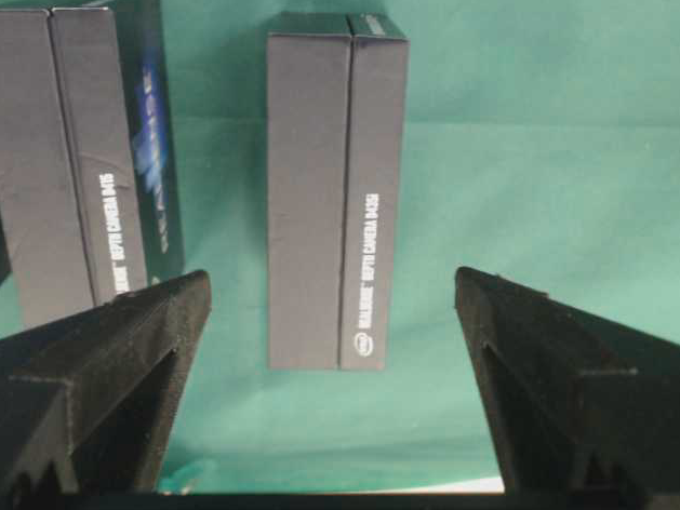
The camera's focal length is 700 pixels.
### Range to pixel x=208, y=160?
364 mm

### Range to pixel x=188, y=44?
341 mm

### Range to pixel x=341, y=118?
266 mm

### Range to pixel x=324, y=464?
445 mm

